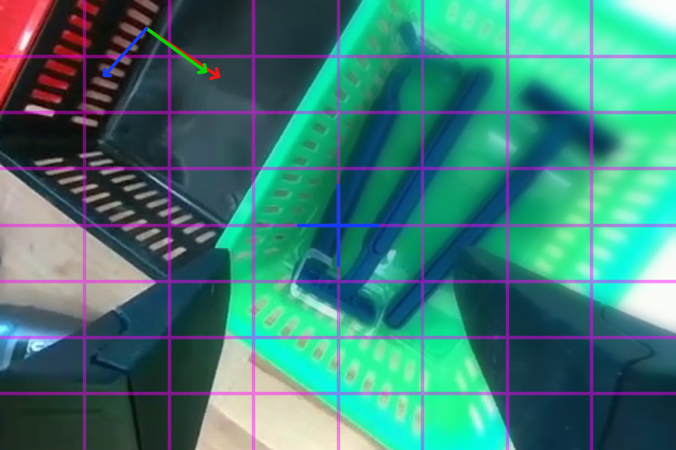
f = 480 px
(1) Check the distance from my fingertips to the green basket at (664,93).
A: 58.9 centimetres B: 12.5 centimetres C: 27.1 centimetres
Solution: B
